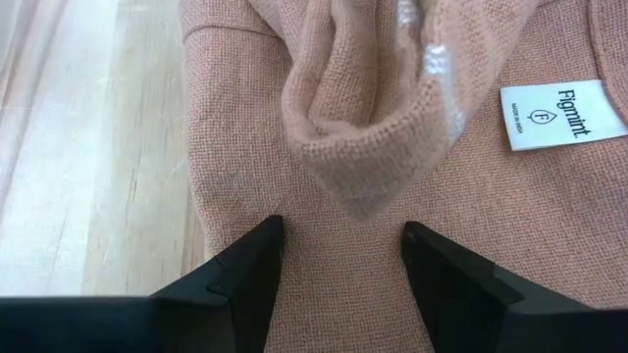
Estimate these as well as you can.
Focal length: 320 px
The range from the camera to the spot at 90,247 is 0.114 m.
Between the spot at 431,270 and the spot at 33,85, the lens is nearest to the spot at 431,270.
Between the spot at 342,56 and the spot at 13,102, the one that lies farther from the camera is the spot at 13,102.
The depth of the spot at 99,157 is 0.124 m.
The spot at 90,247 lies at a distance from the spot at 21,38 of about 0.103 m.
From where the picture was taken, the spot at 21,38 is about 0.140 m away.
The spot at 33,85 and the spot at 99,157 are 0.047 m apart.
